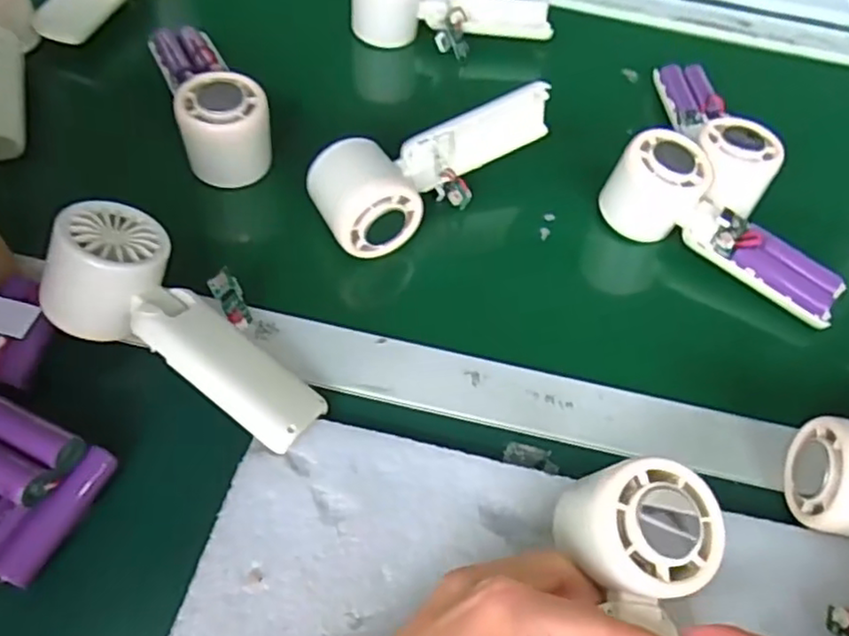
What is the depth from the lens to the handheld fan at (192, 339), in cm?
35.3
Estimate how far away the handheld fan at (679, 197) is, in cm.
44.0
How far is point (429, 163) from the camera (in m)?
0.412
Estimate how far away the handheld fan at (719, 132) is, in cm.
50.0
